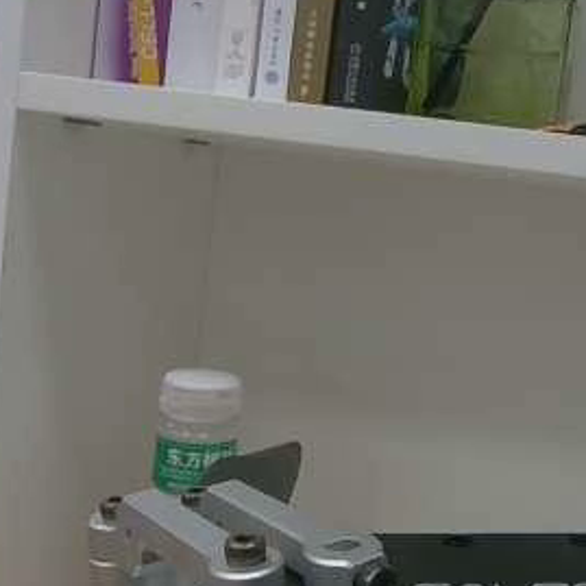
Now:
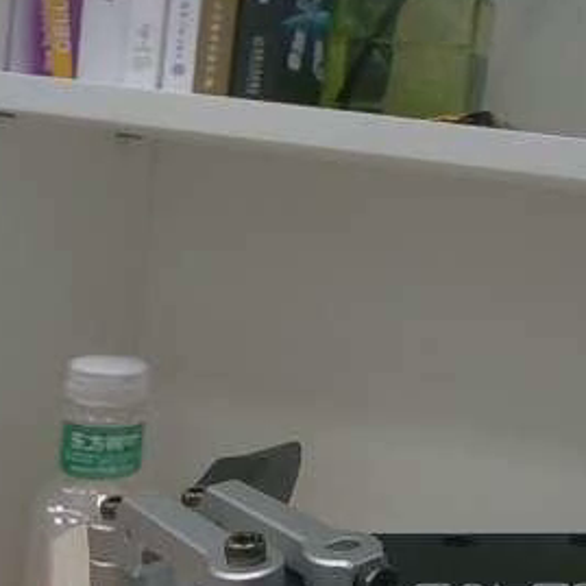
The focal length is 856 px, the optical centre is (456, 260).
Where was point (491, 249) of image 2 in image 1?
[562, 256]
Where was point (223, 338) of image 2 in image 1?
[287, 346]
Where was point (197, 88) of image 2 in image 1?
[291, 96]
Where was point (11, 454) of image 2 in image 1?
[88, 466]
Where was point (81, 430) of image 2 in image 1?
[178, 446]
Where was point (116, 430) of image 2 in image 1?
[212, 446]
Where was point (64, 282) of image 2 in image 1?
[136, 291]
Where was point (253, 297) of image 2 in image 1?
[318, 304]
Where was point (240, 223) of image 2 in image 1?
[305, 229]
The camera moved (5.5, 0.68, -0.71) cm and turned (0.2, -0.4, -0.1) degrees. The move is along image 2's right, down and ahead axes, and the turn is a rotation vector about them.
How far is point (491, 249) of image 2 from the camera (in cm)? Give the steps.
Match in image 1: (562, 256)
Lens distortion: small
With the camera's turn undone = (562, 256) rotated by (-0.2, 0.4, 0.1) degrees = (568, 259)
Shift in x = 568 − 491 = 77 px
Pixels from centre = 568 − 456 = 112 px
Depth = (focal length × move right − pixels from centre × move ahead) / shift = (856 × 5.5 − 112 × (-0.71)) / 77 = (4708 − (-79.52)) / 77 = 4787.52 / 77 = 62.2 cm
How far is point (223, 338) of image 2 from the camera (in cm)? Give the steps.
Match in image 1: (287, 346)
Lens distortion: small
With the camera's turn undone = (287, 346) rotated by (-0.2, 0.4, 0.1) degrees = (293, 349)
Shift in x = 293 − 223 = 70 px
Pixels from centre = 293 − 456 = -163 px
Depth = (focal length × move right − pixels from centre × move ahead) / shift = (856 × 5.5 − (-163) × (-0.71)) / 70 = (4708 − 115.73) / 70 = 4592.27 / 70 = 65.6 cm
